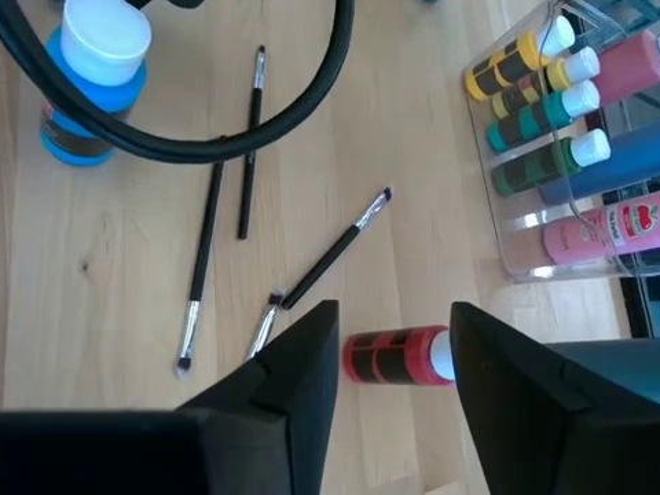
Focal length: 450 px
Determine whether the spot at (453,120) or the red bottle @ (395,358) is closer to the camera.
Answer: The red bottle @ (395,358)
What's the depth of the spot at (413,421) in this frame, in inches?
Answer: Roughly 12.6 in
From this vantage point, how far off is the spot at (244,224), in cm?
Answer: Roughly 27.6 cm
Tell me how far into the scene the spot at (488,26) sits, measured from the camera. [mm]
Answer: Roughly 498 mm
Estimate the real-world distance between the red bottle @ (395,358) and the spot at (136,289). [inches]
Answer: Roughly 5.7 in
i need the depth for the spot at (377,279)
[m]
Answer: Roughly 0.329 m
